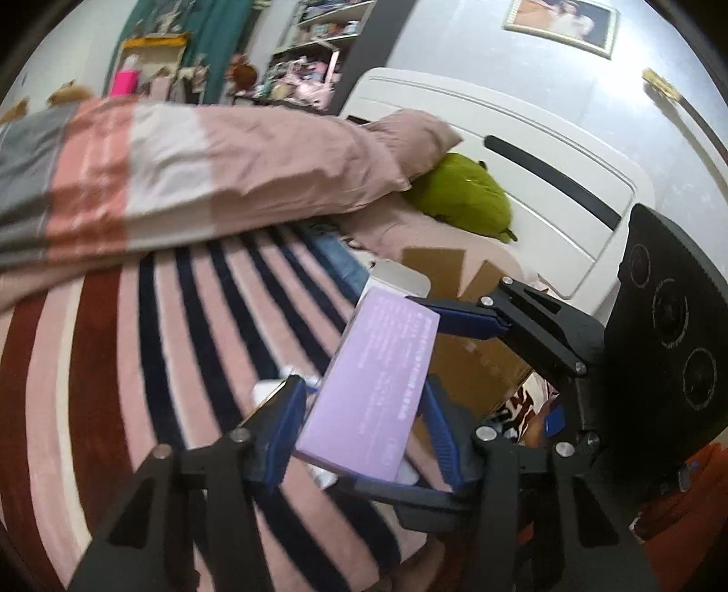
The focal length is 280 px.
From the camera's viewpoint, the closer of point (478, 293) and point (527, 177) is point (478, 293).
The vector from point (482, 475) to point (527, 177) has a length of 92 cm.
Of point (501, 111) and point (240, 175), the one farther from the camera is point (501, 111).
